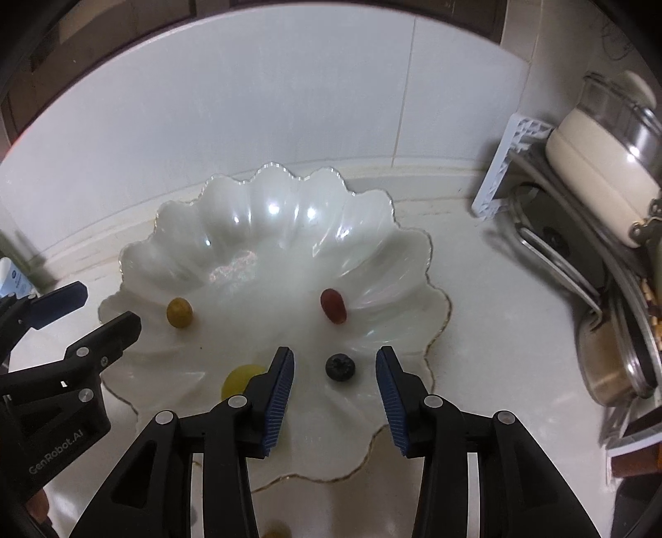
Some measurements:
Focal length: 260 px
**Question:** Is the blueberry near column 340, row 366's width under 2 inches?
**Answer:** yep

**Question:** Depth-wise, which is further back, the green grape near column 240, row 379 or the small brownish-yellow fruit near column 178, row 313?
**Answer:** the small brownish-yellow fruit

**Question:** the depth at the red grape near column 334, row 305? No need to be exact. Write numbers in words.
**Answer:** nine inches

